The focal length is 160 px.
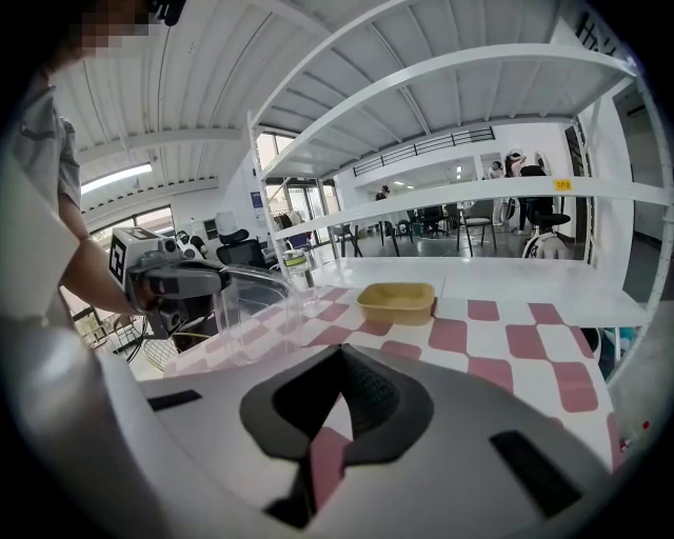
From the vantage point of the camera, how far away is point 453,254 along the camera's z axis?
77.84 inches

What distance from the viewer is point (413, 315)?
279 mm

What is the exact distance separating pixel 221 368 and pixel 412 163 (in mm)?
6688

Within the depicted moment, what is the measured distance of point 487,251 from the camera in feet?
5.689

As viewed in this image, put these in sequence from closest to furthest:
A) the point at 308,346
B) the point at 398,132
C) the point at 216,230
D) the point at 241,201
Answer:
the point at 308,346 → the point at 398,132 → the point at 216,230 → the point at 241,201

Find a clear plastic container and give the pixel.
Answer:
(250, 304)

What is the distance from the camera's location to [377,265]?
3.476 ft

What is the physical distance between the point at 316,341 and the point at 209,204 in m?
4.259

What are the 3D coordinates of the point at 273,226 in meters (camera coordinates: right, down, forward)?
(-0.445, -0.282, 1.017)

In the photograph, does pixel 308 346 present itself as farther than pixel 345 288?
No

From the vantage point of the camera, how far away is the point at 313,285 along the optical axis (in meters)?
0.473

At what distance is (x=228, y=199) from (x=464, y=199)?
4.472m

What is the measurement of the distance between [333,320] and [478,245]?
277.0 cm

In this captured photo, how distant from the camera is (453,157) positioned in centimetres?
394.3

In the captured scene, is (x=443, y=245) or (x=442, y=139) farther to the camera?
(x=442, y=139)

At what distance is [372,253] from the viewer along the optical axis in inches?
117.73

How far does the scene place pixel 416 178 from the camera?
5250 mm

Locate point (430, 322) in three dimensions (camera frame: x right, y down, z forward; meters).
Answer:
(0.182, 0.109, 0.284)
